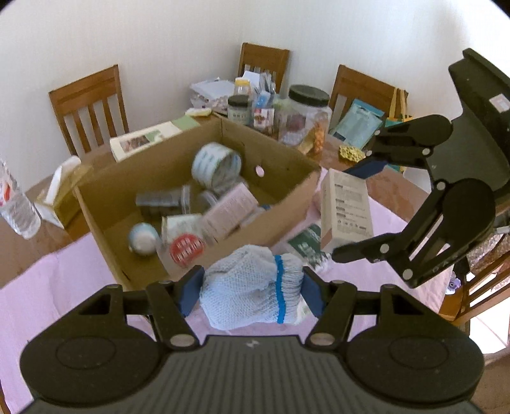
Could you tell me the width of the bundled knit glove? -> 5.8 centimeters
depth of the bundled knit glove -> 12.2 centimeters
